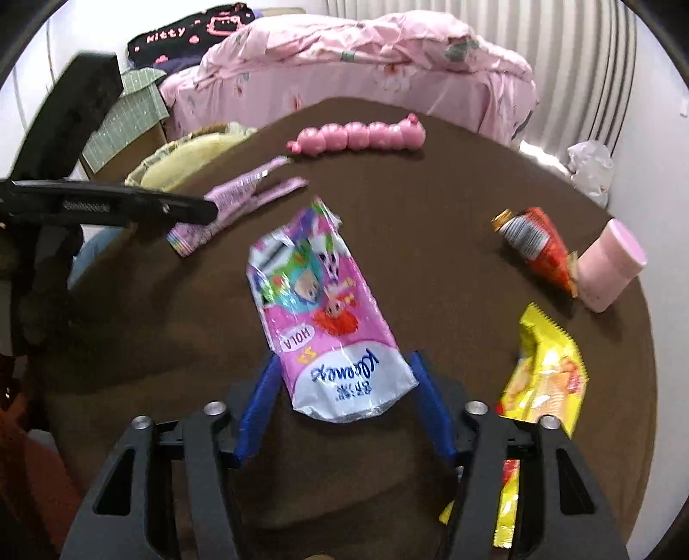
Give the pixel coordinates of a Kleenex tissue pack. Write "none" for anything that's not in the picture.

(318, 318)

What distance is the surface at (136, 253) from the camera at? Give it in m.

0.164 m

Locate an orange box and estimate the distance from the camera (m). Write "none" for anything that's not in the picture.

none

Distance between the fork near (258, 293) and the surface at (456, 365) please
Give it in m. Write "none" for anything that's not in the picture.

none

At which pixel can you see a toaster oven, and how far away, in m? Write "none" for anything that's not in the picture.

none

From the camera's point of view, which is nearer: the surface at (422, 237) or the surface at (165, 104)?

the surface at (422, 237)

